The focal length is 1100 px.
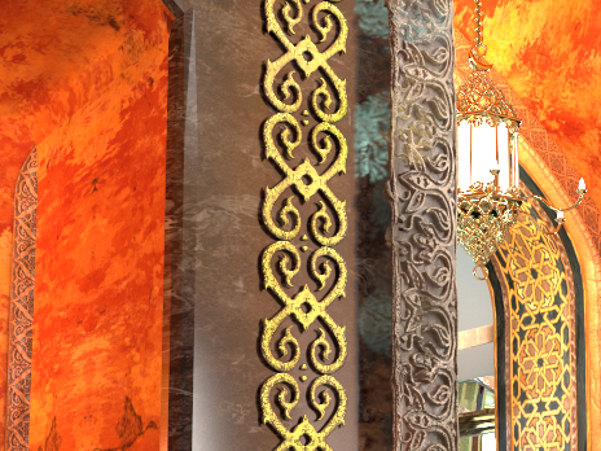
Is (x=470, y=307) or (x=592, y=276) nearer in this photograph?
(x=592, y=276)

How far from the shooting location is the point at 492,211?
21.0ft

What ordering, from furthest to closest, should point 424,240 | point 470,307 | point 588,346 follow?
point 470,307, point 588,346, point 424,240

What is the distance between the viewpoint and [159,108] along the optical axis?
3.04 m

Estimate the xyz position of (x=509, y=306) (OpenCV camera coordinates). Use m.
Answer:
(1.60, 0.61, 8.60)

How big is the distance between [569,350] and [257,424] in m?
5.46

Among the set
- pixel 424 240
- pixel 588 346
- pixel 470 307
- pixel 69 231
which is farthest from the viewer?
pixel 470 307

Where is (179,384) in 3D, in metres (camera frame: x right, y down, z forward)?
(-0.28, 0.39, 2.79)

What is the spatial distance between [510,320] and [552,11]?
2362mm

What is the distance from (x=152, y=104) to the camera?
309 cm

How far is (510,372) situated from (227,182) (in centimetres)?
591

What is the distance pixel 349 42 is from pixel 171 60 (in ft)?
1.67

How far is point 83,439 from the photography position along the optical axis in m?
3.26

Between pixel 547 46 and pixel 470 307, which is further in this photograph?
pixel 470 307

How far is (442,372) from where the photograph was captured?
3.02 metres

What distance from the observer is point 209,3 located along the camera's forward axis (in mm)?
3059

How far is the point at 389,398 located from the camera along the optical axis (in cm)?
305

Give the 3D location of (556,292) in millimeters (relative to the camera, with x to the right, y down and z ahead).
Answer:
(1866, 472, 8119)

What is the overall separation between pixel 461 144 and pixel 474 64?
554 mm

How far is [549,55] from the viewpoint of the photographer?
25.9 ft

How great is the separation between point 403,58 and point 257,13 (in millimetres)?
408

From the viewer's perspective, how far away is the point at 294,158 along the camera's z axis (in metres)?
3.06

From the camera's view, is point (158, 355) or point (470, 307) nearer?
point (158, 355)
